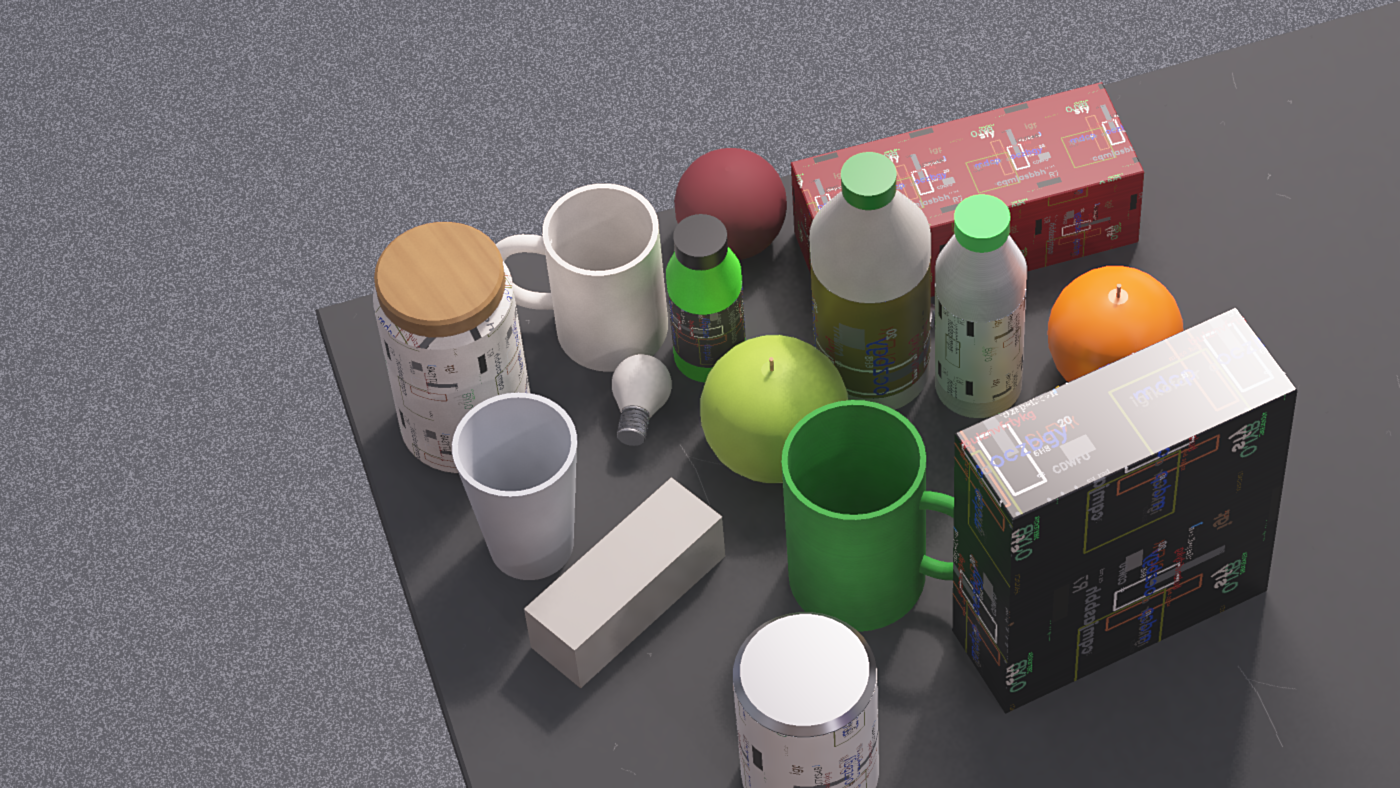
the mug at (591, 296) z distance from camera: 1.97 m
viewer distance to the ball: 2.02 m
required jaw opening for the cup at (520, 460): 0.06 m
